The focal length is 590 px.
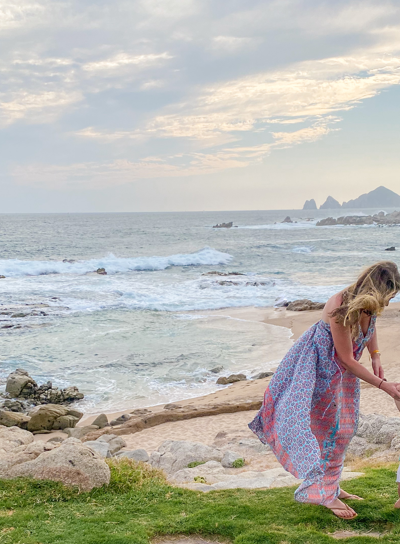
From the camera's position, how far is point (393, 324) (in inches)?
795

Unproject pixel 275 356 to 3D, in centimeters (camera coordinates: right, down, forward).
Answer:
(230, 260, 1762)

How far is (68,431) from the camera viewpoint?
11.7 metres

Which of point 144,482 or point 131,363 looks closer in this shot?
point 144,482

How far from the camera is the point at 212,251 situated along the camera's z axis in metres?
53.3

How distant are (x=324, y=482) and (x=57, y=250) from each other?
195 ft

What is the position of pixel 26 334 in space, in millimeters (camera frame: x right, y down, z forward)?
(-6395, 2375, 22100)

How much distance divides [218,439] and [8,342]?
12.7 metres

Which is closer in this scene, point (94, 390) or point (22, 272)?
point (94, 390)

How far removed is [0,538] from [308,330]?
10.6ft

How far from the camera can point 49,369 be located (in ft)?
56.7

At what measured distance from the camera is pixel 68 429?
11853 mm

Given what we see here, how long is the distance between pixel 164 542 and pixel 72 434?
6.71m

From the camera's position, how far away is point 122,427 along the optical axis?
11.6 metres

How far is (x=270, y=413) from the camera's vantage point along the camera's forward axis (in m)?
5.35

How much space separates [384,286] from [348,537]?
216 centimetres

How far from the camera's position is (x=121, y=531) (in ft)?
16.8

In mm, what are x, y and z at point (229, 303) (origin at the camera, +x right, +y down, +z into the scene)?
(1464, 1539, 28455)

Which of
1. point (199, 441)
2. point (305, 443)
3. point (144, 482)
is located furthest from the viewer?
point (199, 441)

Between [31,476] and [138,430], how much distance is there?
5.46m

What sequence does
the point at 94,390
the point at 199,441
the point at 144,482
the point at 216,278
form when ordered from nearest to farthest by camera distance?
the point at 144,482 → the point at 199,441 → the point at 94,390 → the point at 216,278

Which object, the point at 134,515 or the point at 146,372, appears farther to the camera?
the point at 146,372

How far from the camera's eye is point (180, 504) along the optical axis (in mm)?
5722
